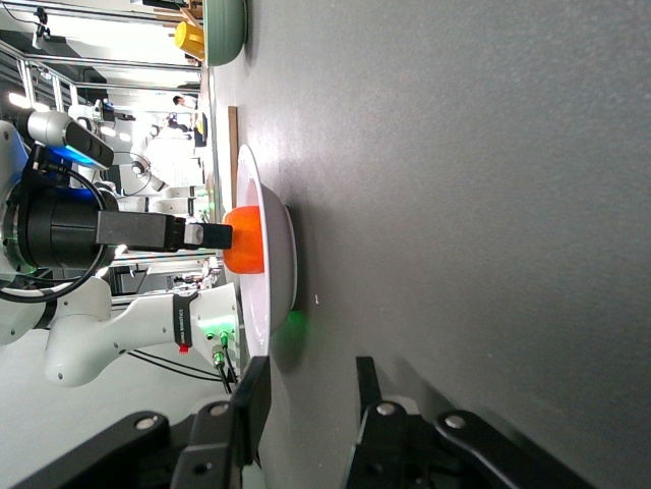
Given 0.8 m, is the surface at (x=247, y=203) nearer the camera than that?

Yes

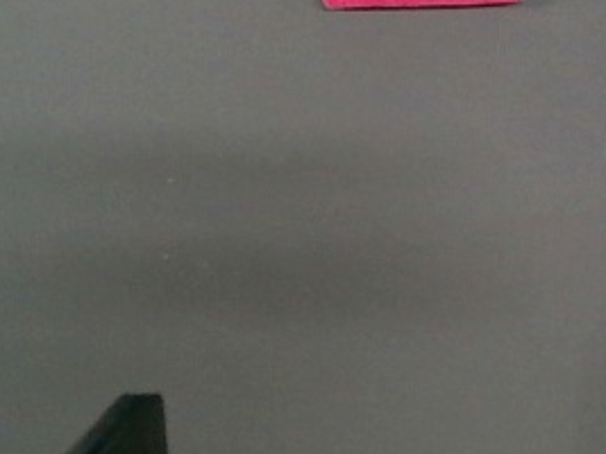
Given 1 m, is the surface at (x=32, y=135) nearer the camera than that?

Yes

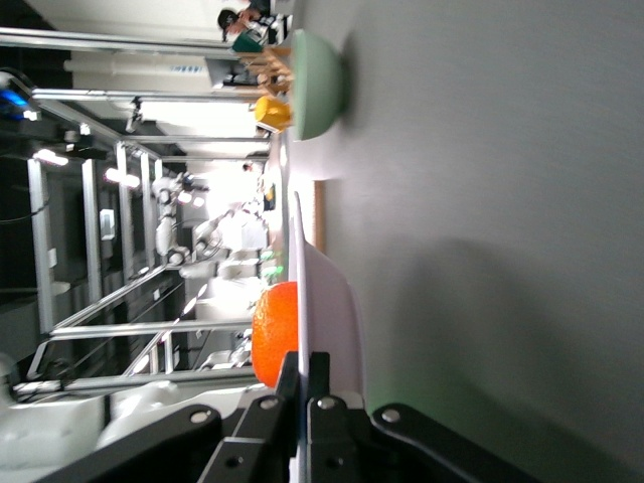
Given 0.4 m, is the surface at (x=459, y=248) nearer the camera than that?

Yes

